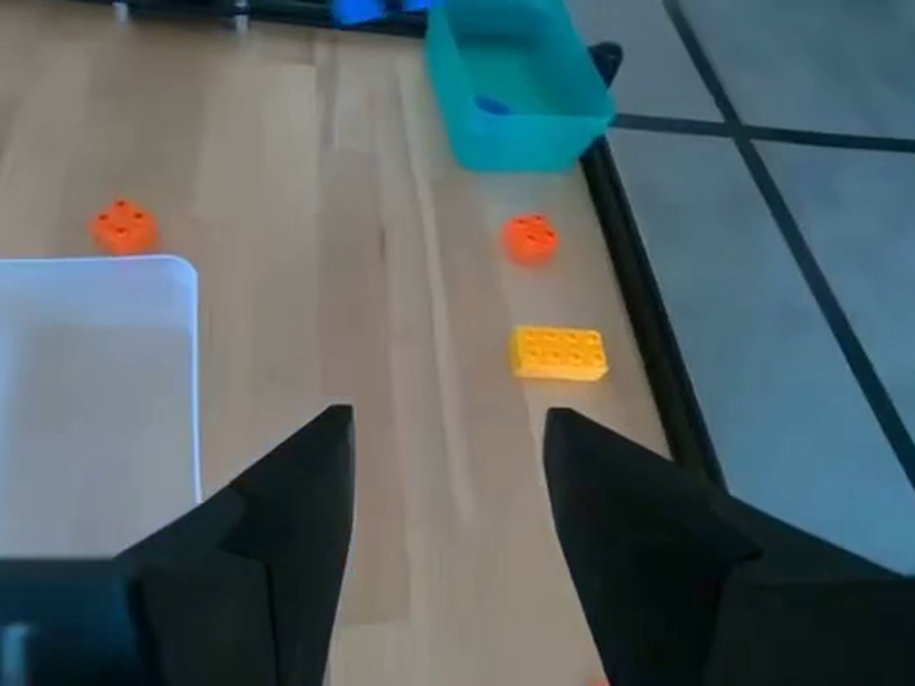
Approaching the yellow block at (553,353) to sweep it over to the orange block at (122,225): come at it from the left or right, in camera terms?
Right

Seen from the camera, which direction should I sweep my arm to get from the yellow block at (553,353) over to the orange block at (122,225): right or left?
Left

